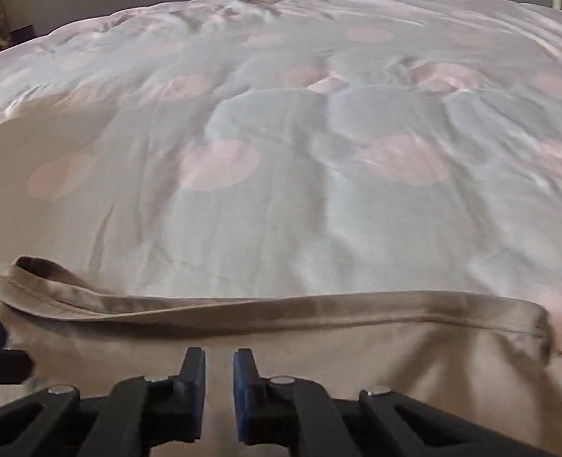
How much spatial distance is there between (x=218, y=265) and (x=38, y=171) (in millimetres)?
240

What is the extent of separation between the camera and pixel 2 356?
169 mm

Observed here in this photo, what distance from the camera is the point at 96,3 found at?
1.583 metres

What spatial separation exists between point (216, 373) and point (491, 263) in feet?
0.572

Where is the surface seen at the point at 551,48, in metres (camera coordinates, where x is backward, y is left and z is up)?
(-0.532, -0.424, 0.277)

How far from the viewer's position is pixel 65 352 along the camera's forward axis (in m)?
0.217

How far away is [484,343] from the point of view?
0.191 meters

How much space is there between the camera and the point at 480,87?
1.388 ft

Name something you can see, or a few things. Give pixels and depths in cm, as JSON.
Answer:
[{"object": "beige garment", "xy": [433, 364], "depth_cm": 18.4}]

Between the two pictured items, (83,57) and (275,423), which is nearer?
(275,423)

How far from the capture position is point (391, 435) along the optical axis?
0.070 m

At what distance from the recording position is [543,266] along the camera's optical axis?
236 mm

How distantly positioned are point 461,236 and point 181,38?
1.859ft

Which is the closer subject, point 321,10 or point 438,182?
point 438,182

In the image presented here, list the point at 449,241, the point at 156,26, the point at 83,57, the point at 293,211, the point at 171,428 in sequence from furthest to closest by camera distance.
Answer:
the point at 156,26 > the point at 83,57 > the point at 293,211 > the point at 449,241 > the point at 171,428

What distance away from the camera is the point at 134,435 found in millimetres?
67

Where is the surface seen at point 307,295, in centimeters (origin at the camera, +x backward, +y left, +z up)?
(-24.1, -1.5, -3.7)

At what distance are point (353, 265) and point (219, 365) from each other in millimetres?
100
